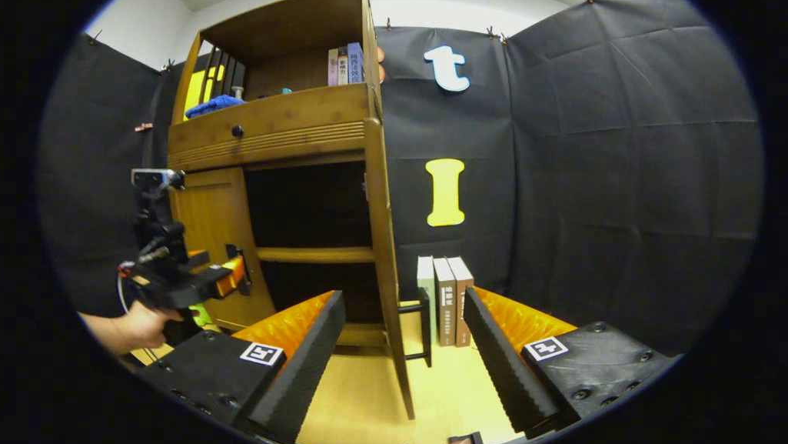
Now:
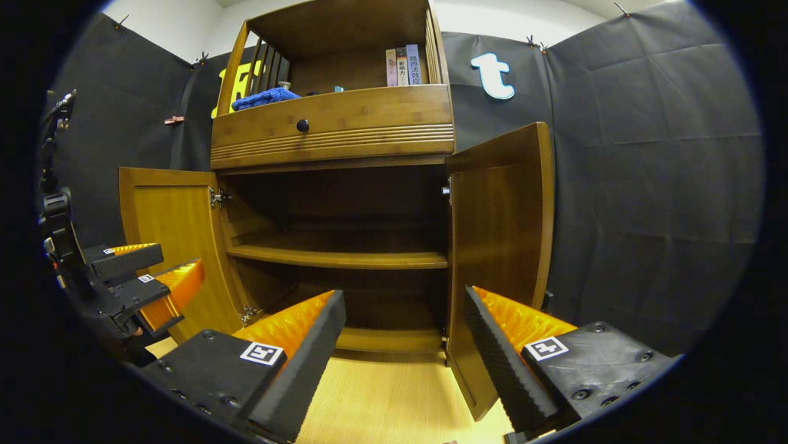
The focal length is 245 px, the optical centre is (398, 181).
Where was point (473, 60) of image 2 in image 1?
[426, 53]
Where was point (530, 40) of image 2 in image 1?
[489, 31]
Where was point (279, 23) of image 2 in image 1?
[230, 31]
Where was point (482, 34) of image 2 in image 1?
[439, 27]
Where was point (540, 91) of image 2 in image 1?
[497, 81]
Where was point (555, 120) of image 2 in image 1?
[513, 110]
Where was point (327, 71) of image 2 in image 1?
[278, 73]
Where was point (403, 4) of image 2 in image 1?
[343, 4]
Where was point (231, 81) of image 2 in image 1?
[185, 91]
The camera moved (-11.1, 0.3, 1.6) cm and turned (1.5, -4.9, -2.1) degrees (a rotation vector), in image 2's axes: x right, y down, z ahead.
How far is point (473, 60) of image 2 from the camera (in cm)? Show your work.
Match in image 1: (426, 53)
Lens distortion: too large to triangulate
Estimated depth: about 101.5 cm
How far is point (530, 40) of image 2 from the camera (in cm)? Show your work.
Match in image 1: (489, 31)
Lens distortion: too large to triangulate
Estimated depth: about 102.7 cm
